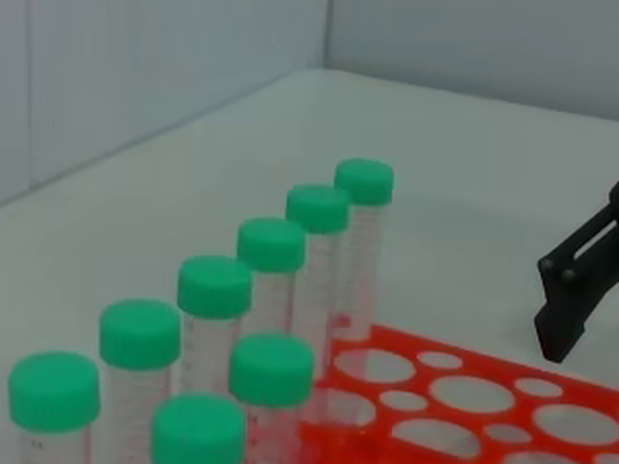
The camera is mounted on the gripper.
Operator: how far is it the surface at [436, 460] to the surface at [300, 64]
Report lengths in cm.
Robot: 62.4 cm
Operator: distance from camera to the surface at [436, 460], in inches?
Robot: 15.2 in
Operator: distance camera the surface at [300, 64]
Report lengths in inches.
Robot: 38.4 in
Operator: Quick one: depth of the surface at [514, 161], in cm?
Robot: 82.6 cm
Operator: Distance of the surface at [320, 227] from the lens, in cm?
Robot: 40.1 cm
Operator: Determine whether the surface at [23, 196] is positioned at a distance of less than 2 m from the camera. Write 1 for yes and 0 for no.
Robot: 1
